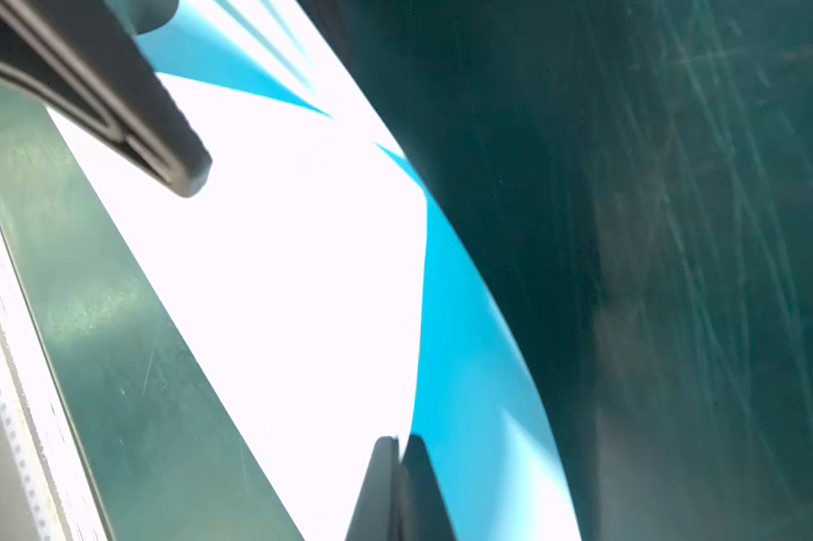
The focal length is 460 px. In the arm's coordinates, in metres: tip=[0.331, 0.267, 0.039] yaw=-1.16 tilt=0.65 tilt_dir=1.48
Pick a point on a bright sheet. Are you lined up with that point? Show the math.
Bright sheet: pixel (293, 282)
Going straight down, the gripper lands at: (451, 401)
Offset right in the image ≈ -0.056 m
Offset up in the image ≈ 0.020 m
Image right, in the arm's axes = (cos(yaw), sin(yaw)) = (cos(-1.16), sin(-1.16)) = (0.399, -0.917)
Image up, in the arm's axes = (-sin(yaw), cos(yaw)) = (0.917, 0.399)
Move = offset right × image right + offset up × image up = -0.056 × (0.399, -0.917) + 0.020 × (0.917, 0.399) = (-0.004, 0.059) m
Target = tip + move = (0.331, 0.267) + (-0.004, 0.059) = (0.327, 0.326) m
Distance to move = √((-0.004)² + 0.059²) = 0.059 m
Lined up (within 0.02 m)? 0.059 ≥ 0.02, so no
